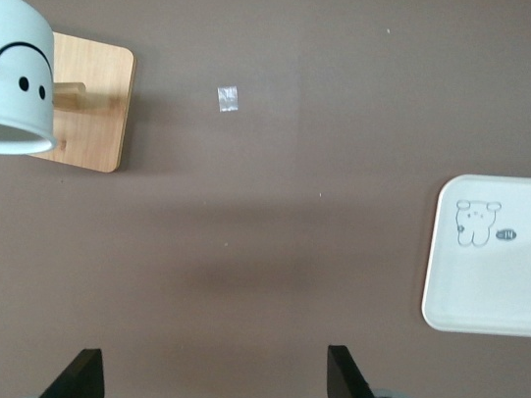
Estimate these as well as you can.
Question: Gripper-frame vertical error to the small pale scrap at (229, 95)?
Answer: up 7 in

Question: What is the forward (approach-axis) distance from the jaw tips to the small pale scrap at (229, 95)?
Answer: 13 in

